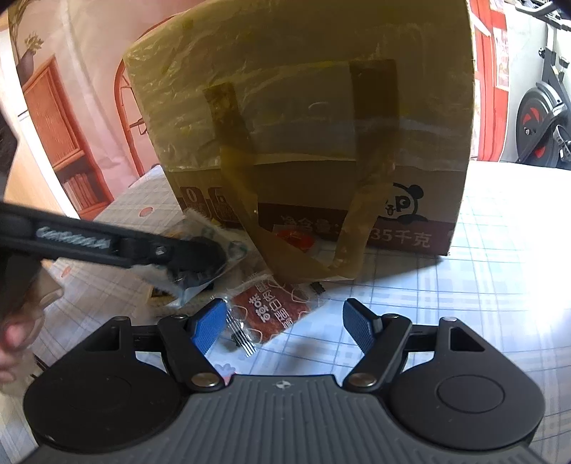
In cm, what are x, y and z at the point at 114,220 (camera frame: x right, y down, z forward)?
(-28.0, -2.9, 37.7)

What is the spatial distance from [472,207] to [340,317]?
0.620ft

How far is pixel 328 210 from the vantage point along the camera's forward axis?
0.681 feet

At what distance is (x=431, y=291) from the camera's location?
0.569ft

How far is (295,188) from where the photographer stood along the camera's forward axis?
0.206 meters

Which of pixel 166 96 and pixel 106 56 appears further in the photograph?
pixel 106 56

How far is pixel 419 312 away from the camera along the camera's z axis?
16.4 centimetres

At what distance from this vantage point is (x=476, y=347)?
0.063m

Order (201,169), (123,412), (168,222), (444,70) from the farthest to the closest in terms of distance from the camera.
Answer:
(168,222), (201,169), (444,70), (123,412)

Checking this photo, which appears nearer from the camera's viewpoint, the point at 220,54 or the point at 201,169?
the point at 220,54

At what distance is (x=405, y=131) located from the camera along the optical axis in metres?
0.141

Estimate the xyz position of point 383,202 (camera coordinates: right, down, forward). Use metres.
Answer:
(0.064, -0.023, 0.161)

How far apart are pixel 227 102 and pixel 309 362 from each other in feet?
0.623

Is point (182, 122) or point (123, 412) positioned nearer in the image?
point (123, 412)

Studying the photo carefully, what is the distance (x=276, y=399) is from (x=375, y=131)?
153 millimetres

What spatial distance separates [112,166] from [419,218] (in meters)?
0.680

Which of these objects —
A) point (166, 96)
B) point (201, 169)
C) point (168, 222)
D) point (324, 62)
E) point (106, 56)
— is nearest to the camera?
point (324, 62)

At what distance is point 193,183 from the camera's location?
25.9 centimetres

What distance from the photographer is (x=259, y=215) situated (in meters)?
0.246

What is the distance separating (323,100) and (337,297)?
0.136 meters

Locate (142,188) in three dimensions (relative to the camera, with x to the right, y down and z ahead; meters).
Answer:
(-0.267, -0.093, 0.448)

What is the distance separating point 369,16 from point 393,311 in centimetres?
18.7

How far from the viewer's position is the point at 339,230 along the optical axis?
21.7 centimetres
